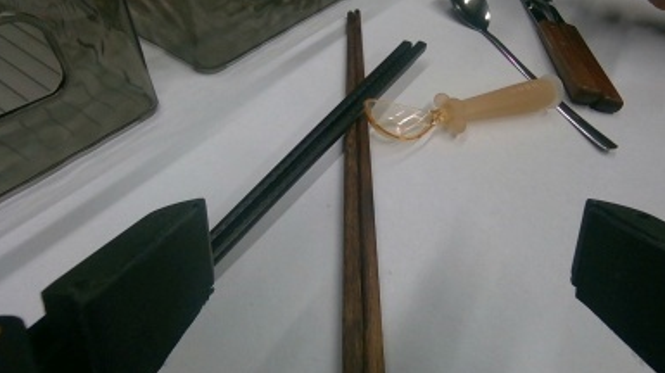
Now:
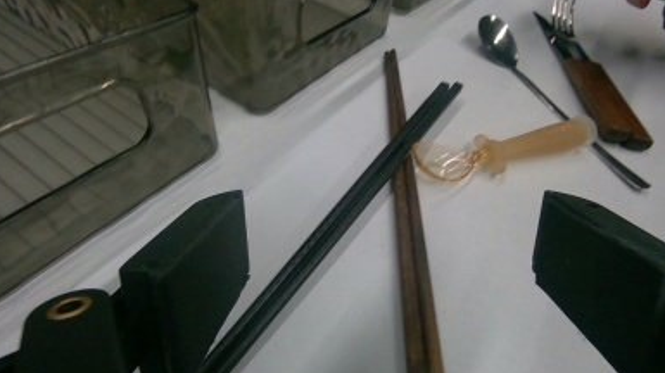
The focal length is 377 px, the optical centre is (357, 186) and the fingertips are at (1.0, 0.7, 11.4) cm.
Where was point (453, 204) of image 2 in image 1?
[408, 163]
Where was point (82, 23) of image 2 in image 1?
out of view
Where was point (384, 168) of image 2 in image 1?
[334, 126]
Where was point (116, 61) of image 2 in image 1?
out of view
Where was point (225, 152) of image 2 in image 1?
[166, 111]
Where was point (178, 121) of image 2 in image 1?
[106, 73]
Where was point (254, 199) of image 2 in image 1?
[195, 158]
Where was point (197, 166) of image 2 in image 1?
[134, 124]
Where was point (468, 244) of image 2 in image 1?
[421, 203]
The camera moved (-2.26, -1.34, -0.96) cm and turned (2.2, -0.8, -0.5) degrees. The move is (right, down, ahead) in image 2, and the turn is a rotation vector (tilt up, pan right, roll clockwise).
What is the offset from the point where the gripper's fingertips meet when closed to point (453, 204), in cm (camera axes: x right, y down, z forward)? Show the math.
Match in image 1: (408, 163)
Lens distortion: small
Without the rotation = (408, 163) rotated by (-2.2, 0.8, 0.5) degrees = (413, 178)
Parallax in x = 413 - 453 = -40 px
Pixels from centre = 413 - 357 = 56 px
Depth = (focal length · move right - pixels from centre · move ahead) / parallax = (377 · (-2.26) - 56 · (-0.96)) / (-40) = (-852.02 - (-53.76)) / (-40) = -798.26 / (-40) = 20.0 cm
Right of the camera = (x - centre x) · depth / focal length = (453 - 357) · 20.0 / 377 = 5.1 cm
Down from the camera = (y - centre y) · depth / focal length = (204 - 186) · 20.0 / 377 = 1.0 cm
Offset = (right, down, depth) - fingertips = (5.1, 1.0, 20.0) - (1.0, 0.7, 11.4) = (4.1, 0.3, 8.6) cm
If I closed now, would that point be between the fingertips? no
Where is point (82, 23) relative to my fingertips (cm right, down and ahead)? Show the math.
Match in image 1: out of view, so can't triangulate
Depth ≈ 21.2 cm
Right of the camera ≈ -15.7 cm
Down from the camera ≈ -9.3 cm
Offset = (right, down, depth) - fingertips = (-15.7, -9.3, 21.2) - (1.0, 0.7, 11.4) = (-16.7, -10.0, 9.8) cm
If I closed now, would that point be between the fingertips? no
